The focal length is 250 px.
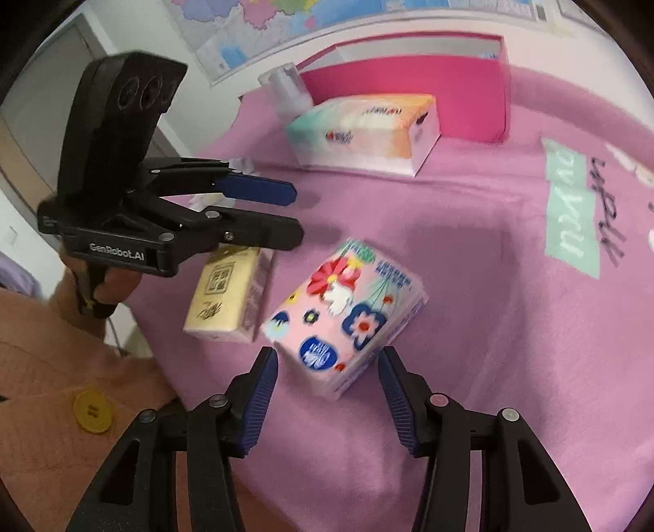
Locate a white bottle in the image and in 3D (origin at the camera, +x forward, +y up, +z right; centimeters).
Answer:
[288,90], at (20.8, 20.9, -4.2)

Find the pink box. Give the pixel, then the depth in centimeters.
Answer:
(470, 92), 14.9 centimeters

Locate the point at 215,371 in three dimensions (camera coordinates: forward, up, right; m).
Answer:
(0.166, -0.063, -0.084)

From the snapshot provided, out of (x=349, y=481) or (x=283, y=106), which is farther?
(x=283, y=106)

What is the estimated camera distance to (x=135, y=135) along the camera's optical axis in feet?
0.277

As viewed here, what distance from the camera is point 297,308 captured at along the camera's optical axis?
0.131 m

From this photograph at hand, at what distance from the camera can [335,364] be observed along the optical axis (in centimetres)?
11.2

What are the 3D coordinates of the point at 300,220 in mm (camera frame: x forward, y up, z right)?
(215, 57, -24)

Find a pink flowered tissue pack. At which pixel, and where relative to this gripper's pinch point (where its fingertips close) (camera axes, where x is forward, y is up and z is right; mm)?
(348, 315), offset (-10, 23, 8)

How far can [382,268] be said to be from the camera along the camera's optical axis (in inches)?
4.95

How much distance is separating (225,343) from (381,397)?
0.390ft

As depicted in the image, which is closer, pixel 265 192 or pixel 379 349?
pixel 379 349

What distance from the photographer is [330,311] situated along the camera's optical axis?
124 mm

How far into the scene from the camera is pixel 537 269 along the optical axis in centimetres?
11.9

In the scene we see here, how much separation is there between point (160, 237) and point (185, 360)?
134 millimetres

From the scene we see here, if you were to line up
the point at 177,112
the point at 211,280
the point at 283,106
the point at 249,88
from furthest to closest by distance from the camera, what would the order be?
the point at 177,112 > the point at 249,88 > the point at 283,106 > the point at 211,280

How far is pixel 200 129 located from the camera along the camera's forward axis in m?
0.888

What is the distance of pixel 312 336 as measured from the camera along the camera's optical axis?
12.1cm

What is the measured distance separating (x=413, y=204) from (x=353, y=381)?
0.445 feet

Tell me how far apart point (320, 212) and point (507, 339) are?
172 mm
